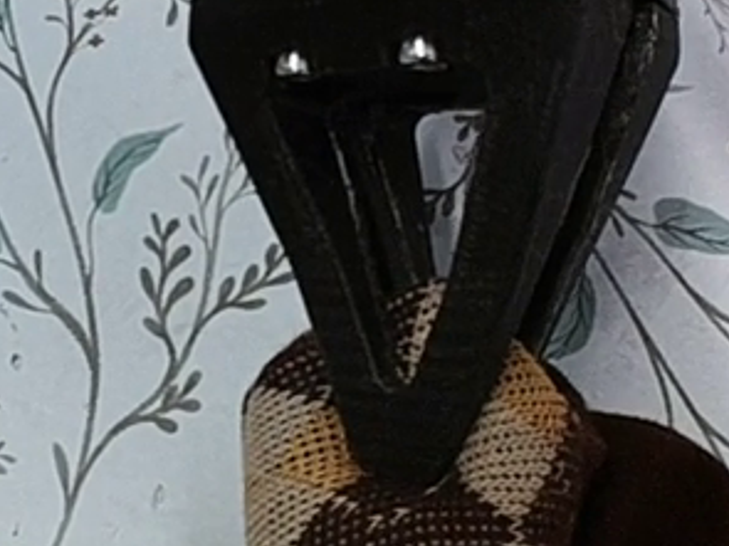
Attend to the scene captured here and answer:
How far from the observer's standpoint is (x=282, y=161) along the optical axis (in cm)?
12.5

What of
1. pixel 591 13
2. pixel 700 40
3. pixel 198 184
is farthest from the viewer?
pixel 700 40

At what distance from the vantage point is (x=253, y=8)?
0.396 feet

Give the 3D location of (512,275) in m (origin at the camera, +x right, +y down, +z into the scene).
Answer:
(0.020, 0.000, 0.111)

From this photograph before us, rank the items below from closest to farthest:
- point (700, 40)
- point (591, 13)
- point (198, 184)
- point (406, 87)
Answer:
1. point (591, 13)
2. point (406, 87)
3. point (198, 184)
4. point (700, 40)

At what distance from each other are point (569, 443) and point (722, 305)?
8.0 centimetres

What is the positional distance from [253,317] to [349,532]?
6.6 cm

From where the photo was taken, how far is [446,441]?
0.118m

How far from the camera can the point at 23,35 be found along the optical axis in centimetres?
20.2

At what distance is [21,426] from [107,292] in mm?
34

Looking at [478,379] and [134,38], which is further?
[134,38]

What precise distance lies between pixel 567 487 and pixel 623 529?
28mm

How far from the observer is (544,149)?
10.4 cm

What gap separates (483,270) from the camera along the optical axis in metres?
0.112

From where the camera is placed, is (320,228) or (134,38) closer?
(320,228)

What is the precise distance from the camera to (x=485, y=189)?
109mm

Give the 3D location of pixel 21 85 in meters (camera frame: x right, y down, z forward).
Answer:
(-0.086, -0.047, 0.194)

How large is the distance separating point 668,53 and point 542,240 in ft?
0.144

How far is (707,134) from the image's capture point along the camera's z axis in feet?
0.669

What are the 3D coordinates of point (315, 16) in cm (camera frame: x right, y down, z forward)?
(-0.7, -3.6, 11.6)

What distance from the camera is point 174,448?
0.514ft

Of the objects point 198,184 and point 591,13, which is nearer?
point 591,13

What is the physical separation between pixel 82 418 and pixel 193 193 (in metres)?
0.056
